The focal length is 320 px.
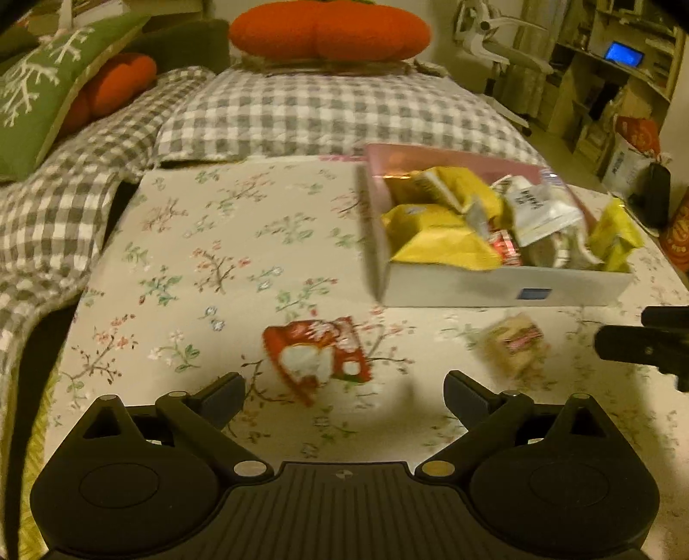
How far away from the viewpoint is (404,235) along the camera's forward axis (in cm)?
21.4

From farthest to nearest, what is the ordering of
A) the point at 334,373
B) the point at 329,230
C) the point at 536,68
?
the point at 536,68 → the point at 329,230 → the point at 334,373

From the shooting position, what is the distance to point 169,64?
497 millimetres

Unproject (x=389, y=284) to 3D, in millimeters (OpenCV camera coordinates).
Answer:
(29, -9, 213)

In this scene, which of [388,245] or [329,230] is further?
[329,230]

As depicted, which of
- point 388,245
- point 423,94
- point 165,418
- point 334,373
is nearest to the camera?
point 165,418

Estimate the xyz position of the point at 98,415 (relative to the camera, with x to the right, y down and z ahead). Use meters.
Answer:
(-0.073, 0.034, 0.069)

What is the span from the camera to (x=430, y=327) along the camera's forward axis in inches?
8.92

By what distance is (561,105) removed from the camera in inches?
60.30

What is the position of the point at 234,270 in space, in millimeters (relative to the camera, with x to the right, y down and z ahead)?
(-89, -22, 246)

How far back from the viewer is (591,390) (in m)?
0.188

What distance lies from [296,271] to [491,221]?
169 millimetres

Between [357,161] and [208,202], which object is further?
[357,161]

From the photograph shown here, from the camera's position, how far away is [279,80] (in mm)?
400

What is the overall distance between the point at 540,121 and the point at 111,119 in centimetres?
245.2

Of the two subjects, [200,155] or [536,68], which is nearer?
[200,155]

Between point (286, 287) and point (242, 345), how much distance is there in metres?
0.057

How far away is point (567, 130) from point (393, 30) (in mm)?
2124

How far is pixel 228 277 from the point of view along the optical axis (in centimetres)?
24.2

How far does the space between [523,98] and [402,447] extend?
2.390 meters

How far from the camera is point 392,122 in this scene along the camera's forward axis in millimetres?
373

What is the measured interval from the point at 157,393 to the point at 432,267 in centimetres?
19.5

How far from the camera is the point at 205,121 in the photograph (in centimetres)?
33.4
